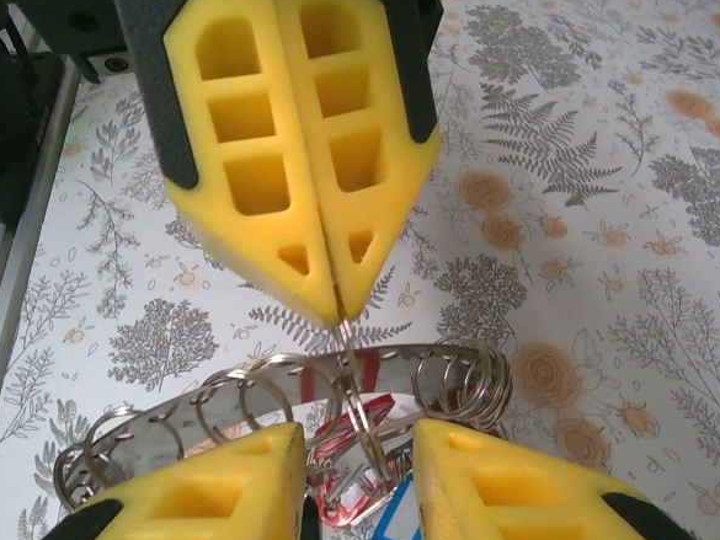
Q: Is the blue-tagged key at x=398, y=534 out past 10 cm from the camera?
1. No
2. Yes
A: 2.
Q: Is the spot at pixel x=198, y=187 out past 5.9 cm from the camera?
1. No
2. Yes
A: 2.
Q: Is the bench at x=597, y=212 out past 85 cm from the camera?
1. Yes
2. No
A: 2.
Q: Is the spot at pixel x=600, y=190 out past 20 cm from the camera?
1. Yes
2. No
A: 1.
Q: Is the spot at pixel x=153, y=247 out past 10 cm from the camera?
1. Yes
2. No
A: 1.
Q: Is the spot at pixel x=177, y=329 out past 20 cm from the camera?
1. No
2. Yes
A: 2.
